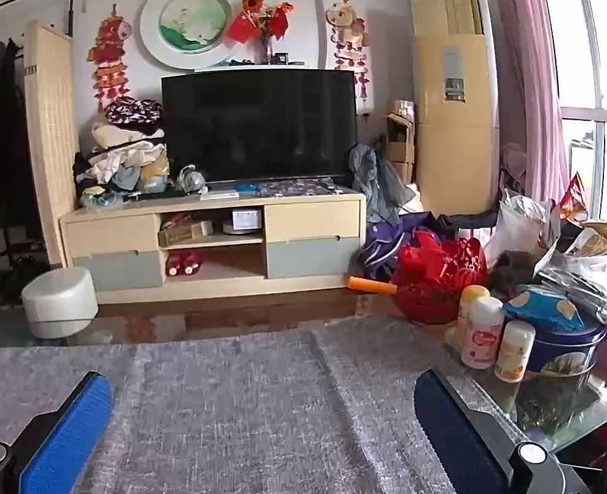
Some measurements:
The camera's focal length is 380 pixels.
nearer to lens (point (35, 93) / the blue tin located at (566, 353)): The blue tin located at (566, 353)
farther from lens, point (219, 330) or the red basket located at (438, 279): Point (219, 330)
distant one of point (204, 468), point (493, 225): Point (493, 225)
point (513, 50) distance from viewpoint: 1.70 meters
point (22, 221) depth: 1.76 meters
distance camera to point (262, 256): 1.83 meters
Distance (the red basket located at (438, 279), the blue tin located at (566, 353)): 0.27 meters
